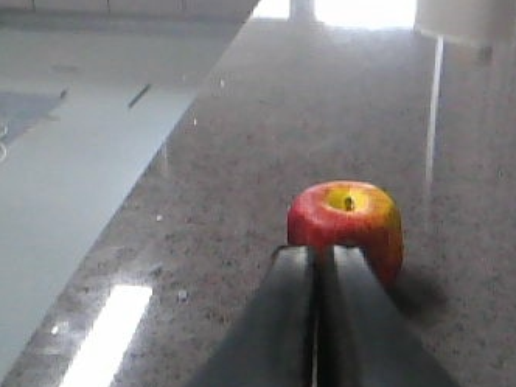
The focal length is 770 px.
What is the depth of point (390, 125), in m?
0.751
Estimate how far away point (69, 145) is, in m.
2.794
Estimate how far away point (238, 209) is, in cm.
57.9
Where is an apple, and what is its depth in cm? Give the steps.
Position in the image: (341, 212)
Edges: (295, 198), (402, 245)
Size in pixels = sqrt((402 - 295)^2 + (245 - 198)^2) = 117 px
Real size ≈ 7.1 cm
Depth = focal length * real size / size in pixels = 770 * 7.1 / 117 = 46.7 cm
